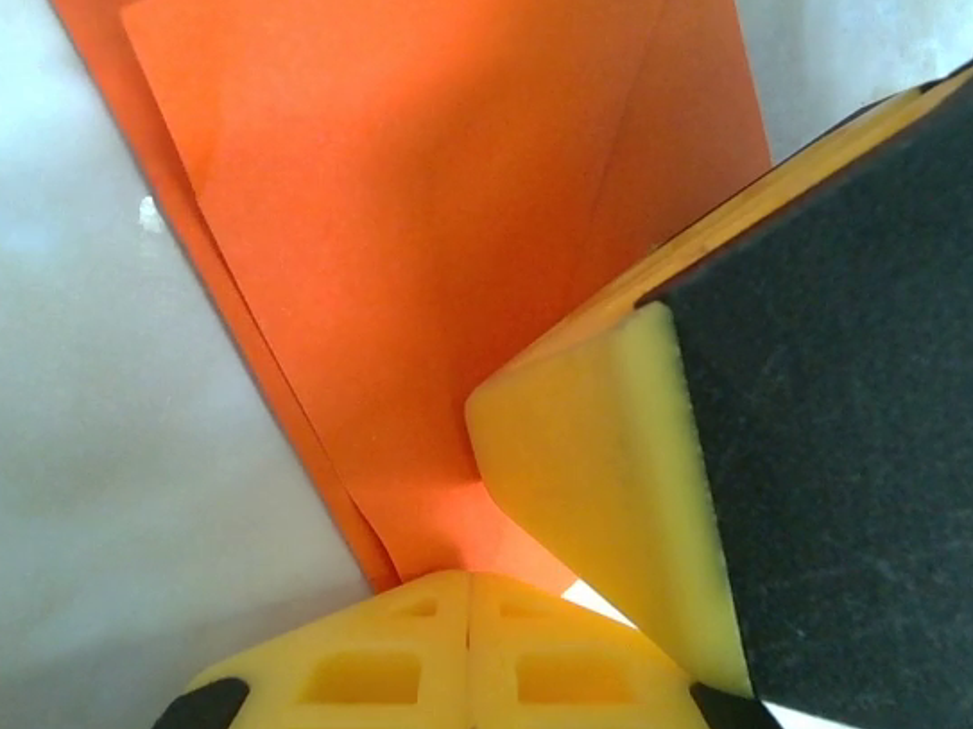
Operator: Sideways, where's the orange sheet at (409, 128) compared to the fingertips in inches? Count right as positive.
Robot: -0.3
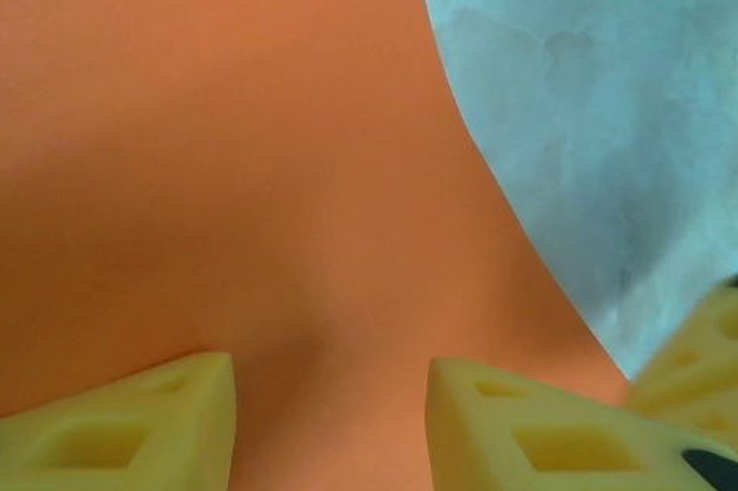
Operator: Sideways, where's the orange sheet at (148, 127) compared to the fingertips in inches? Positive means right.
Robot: -1.0
